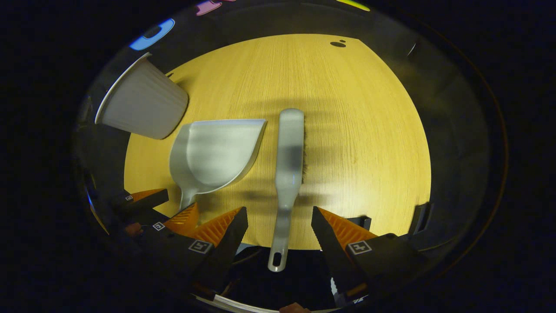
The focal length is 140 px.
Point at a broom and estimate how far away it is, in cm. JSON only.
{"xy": [289, 161], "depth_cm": 19.4}
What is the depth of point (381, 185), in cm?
20.3
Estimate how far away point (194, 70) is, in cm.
36.3
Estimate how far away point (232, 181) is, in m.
0.211
